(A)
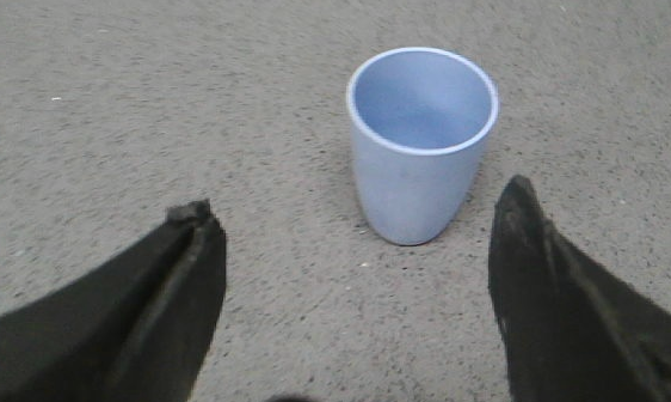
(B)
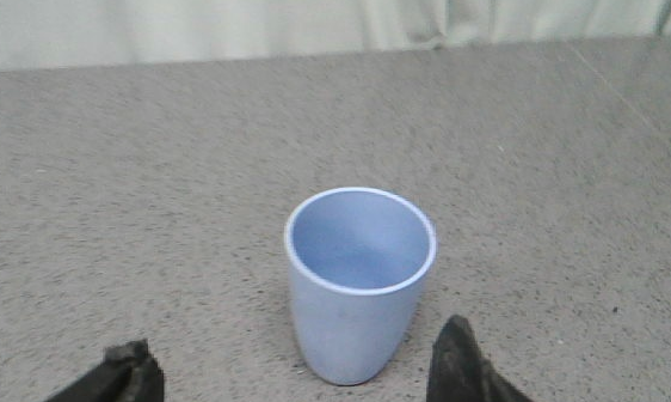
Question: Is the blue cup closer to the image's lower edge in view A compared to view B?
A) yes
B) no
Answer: B

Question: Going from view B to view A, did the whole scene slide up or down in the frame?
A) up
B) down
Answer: A

